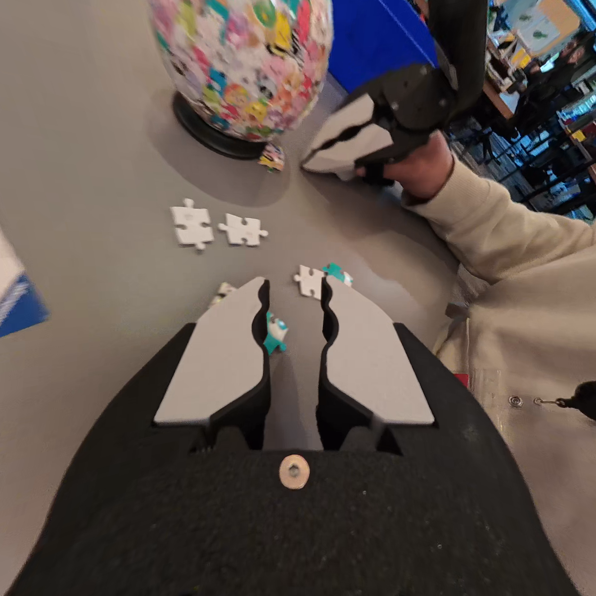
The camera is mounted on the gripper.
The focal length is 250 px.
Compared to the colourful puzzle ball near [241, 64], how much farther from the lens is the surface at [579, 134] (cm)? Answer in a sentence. With the colourful puzzle ball near [241, 64] set to zero depth, the surface at [579, 134] sits at 307.9 cm.
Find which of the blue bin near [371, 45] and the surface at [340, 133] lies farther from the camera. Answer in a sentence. In this photo, of the blue bin near [371, 45] and the surface at [340, 133], the more distant one is the blue bin near [371, 45].
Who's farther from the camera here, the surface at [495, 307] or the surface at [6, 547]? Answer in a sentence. Looking at the surface at [495, 307] and the surface at [6, 547], the one further back is the surface at [495, 307].
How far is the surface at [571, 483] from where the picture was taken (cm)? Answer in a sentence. The surface at [571, 483] lies at roughly 17.2 cm from the camera.
